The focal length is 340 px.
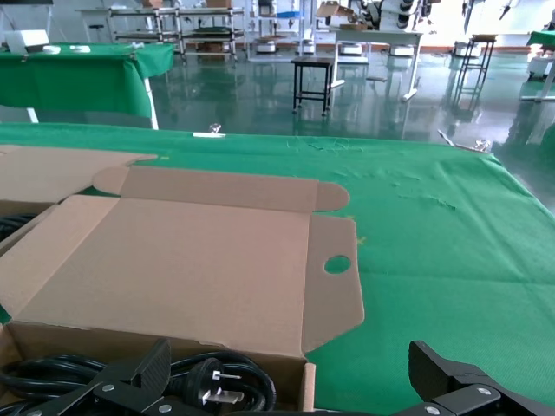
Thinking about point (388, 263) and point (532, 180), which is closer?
point (388, 263)

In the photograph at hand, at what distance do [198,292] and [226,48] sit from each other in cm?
529.3

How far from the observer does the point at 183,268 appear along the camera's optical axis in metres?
0.316

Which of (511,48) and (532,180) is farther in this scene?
(511,48)

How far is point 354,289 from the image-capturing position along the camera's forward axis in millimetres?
305

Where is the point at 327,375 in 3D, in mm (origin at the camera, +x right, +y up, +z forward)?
(42, -144, 293)

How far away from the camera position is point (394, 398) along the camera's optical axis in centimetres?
27.6

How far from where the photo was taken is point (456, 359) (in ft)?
0.994

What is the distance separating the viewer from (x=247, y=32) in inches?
189.52

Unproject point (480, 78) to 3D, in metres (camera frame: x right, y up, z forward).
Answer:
(2.349, 1.532, 3.917)

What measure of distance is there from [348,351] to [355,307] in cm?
5.2

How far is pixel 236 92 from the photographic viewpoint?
11.634ft

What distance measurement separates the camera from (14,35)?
1997mm

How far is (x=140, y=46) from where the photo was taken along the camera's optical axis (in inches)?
78.30

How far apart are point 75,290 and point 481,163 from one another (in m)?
0.671

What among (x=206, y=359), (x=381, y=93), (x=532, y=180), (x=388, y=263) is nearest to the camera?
(x=206, y=359)

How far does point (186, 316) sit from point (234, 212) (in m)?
0.140

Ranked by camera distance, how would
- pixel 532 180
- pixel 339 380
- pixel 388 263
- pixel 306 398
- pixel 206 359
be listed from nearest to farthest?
pixel 306 398 → pixel 206 359 → pixel 339 380 → pixel 388 263 → pixel 532 180

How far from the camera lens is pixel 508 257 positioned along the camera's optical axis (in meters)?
0.413

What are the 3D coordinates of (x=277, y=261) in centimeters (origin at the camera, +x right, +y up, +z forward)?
(-0.1, -5.0, 32.9)

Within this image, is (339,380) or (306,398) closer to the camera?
(306,398)

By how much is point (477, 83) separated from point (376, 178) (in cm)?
399.1

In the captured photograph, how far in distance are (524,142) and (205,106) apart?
8.692 feet
